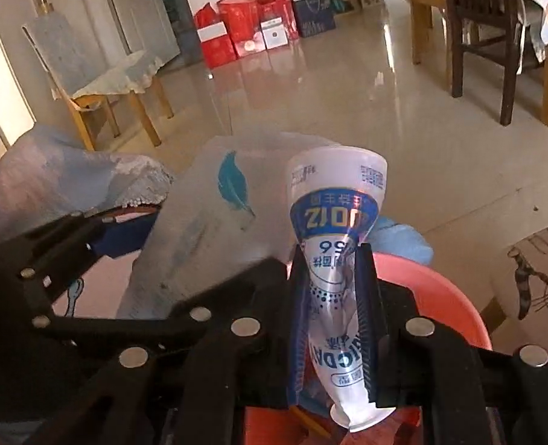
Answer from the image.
The camera's distance to the crumpled white-and-blue plastic pouch near (335, 239) comes out to 4 in.
Comparing how far the bin near (460, 312) and the surface at (270, 321) are from the camera, the nearer is the surface at (270, 321).
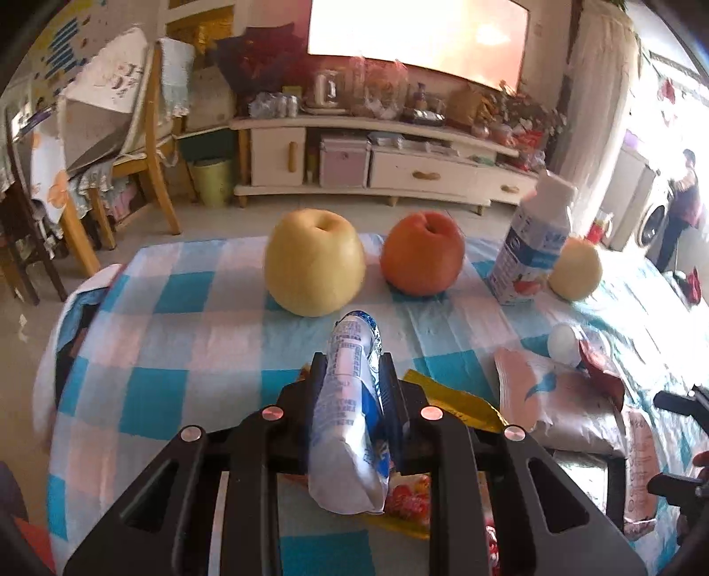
The camera's distance to the checked tablecloth near (177, 337) comes out to 7 in.
Comparing how far the TV cabinet near (376, 155) and the crumpled blue-and-white wrapper near (348, 412) are from the camera, the nearer is the crumpled blue-and-white wrapper.
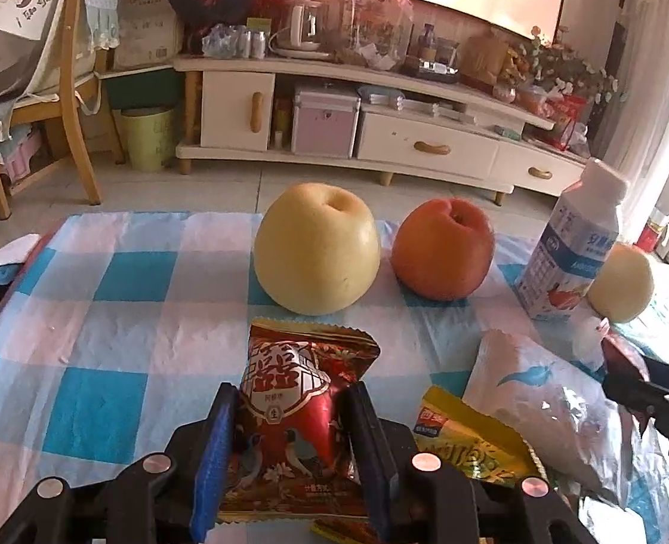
The camera's distance to the surface at (55, 181) comes out to 46 in.
Comparing how far the surface at (115, 170) and the blue-checked cloth near (103, 324) are from the camera, the nearer is the blue-checked cloth near (103, 324).
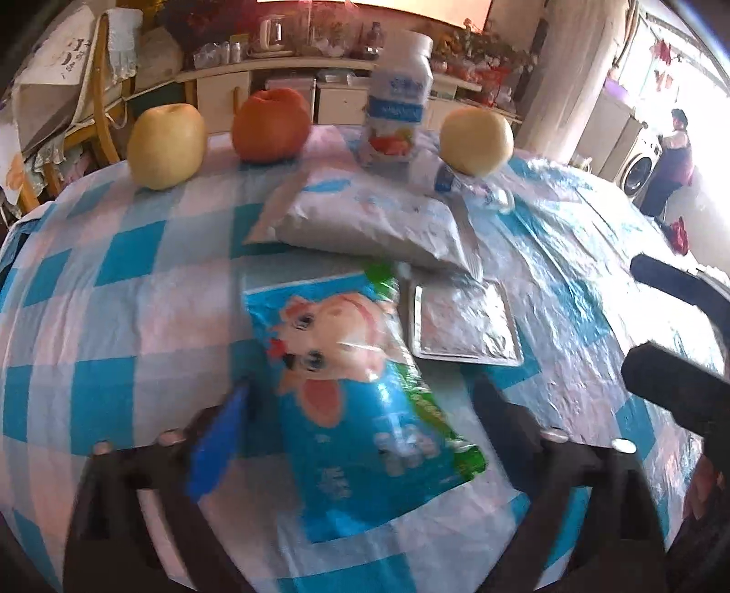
The camera's distance to the blue cartoon snack bag near (360, 388) comes out to 4 in.
Comparing how far the surface at (310, 73) and the surface at (294, 174) are from the camera, the nearer is the surface at (294, 174).
